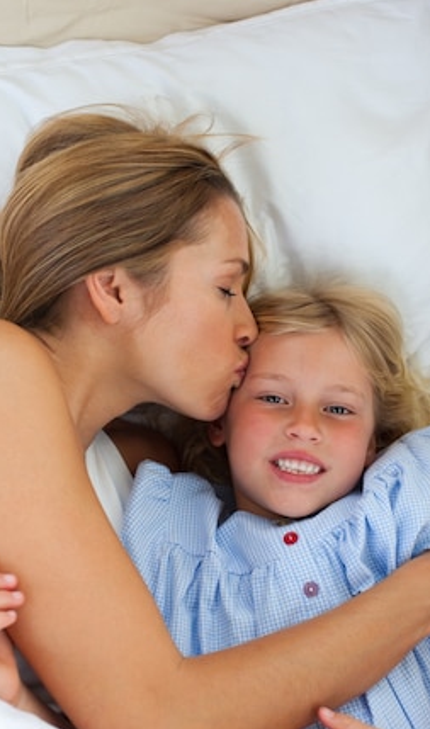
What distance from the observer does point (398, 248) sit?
1.72 metres

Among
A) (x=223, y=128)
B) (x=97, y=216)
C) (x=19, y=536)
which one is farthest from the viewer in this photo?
(x=223, y=128)

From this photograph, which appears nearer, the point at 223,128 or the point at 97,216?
the point at 97,216

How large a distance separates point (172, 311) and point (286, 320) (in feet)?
0.70

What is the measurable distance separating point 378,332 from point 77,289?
39 cm

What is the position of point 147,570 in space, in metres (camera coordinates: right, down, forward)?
(-0.07, 0.22, 1.47)

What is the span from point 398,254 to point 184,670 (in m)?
0.72

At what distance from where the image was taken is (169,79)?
1.69 m

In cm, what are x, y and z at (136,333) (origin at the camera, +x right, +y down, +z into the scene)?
(-8, -3, 141)

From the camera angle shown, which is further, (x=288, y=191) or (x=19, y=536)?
(x=288, y=191)

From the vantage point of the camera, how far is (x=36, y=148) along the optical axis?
4.94 feet

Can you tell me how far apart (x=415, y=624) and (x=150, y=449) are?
1.52 ft

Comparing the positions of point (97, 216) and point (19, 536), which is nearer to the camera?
point (19, 536)

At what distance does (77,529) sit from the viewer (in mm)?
1186

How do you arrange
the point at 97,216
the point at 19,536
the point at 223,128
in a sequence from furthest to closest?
the point at 223,128 > the point at 97,216 > the point at 19,536

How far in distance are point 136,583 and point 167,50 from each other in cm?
80

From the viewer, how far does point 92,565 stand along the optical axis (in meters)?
1.18

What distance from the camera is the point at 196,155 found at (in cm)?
149

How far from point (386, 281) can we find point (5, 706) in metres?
0.81

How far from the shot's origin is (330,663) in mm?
1260

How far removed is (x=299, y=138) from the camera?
66.9 inches

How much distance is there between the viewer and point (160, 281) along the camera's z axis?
1.41 m

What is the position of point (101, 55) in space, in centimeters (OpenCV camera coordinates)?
(-14, -39, 174)
